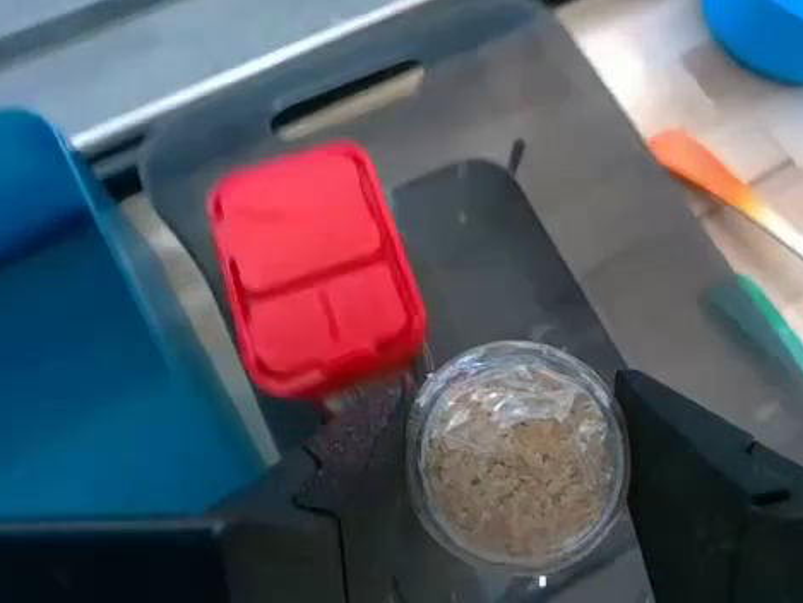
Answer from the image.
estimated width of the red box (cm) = 5
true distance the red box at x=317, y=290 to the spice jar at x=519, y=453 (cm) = 8
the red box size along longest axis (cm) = 7
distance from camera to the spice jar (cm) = 9
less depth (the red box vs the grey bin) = red box
